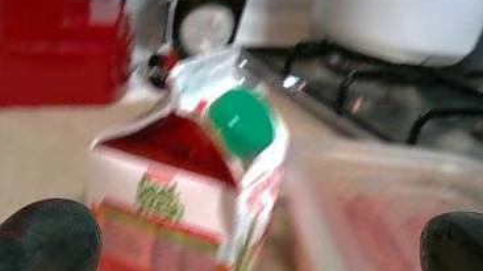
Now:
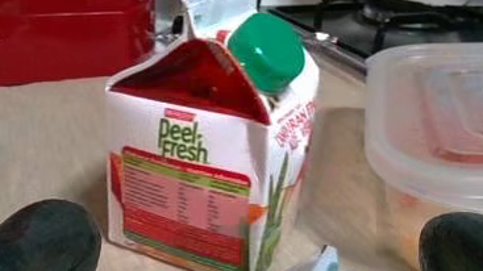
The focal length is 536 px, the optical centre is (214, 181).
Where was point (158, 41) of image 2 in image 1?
[134, 73]
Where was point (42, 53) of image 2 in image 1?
[21, 81]
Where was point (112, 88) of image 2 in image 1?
[96, 146]
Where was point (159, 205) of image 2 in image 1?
[134, 255]
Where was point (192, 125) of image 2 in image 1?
[169, 186]
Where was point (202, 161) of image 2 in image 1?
[176, 218]
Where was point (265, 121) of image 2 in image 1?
[236, 187]
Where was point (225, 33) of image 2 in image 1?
[205, 103]
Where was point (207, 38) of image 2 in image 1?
[189, 111]
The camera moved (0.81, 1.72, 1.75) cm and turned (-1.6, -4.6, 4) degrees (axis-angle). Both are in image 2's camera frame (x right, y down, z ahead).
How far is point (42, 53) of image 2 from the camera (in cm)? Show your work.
Same point in image 1: (21, 81)
Lens distortion: small
Corrected for the turn = (21, 81) rotated by (1.6, 4.6, -4) degrees = (61, 80)
Disparity in y = 80 - 53 = 27 px
Pixels from centre = 80 - 181 = -101 px
Depth = (focal length · move down - pixels from centre · move ahead) / disparity = (536 · 1.72 - (-101) · 1.75) / 27 = (921.92 - (-176.75)) / 27 = 1098.67 / 27 = 40.7 cm
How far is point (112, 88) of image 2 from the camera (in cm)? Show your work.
Same point in image 1: (96, 146)
Lens distortion: small
Corrected for the turn = (96, 146) rotated by (1.6, 4.6, -4) degrees = (138, 138)
Disparity in y = 138 - 88 = 50 px
Pixels from centre = 138 - 181 = -43 px
Depth = (focal length · move down - pixels from centre · move ahead) / disparity = (536 · 1.72 - (-43) · 1.75) / 50 = (921.92 - (-75.25)) / 50 = 997.17 / 50 = 19.9 cm
